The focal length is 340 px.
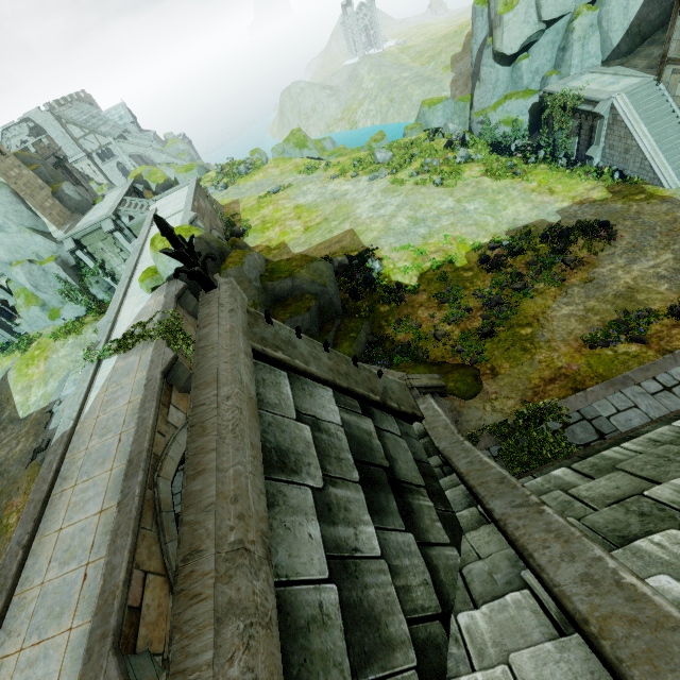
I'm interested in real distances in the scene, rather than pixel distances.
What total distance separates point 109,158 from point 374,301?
2794 inches

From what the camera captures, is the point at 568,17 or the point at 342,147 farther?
the point at 342,147

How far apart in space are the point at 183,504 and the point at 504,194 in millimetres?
25555

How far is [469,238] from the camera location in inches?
827

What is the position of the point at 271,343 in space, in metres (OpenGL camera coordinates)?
(-0.79, -0.04, -3.90)

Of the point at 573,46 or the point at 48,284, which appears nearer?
the point at 573,46

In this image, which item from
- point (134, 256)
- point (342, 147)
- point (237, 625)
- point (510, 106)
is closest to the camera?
point (237, 625)

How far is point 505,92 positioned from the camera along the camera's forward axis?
26.4m

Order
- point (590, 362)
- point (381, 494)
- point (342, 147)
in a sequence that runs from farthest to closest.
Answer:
1. point (342, 147)
2. point (590, 362)
3. point (381, 494)

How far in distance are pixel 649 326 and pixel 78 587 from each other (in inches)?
809

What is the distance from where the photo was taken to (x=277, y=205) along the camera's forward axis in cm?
3222

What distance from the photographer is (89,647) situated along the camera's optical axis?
274 inches

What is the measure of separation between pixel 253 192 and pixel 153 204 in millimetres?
10919

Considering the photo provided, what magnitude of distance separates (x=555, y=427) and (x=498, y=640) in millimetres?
10587

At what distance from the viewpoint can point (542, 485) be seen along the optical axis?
4469 millimetres

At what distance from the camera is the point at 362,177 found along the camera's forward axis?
29.8 meters

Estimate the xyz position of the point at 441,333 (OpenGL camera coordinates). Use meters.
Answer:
(5.04, 0.34, -16.88)

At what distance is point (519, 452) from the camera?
11.1 meters

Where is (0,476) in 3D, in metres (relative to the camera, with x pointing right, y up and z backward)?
(-21.19, -8.52, -21.22)

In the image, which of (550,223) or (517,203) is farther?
(517,203)

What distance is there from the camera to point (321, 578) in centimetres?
237

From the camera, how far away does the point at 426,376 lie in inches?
590

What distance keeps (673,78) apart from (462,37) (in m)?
52.8
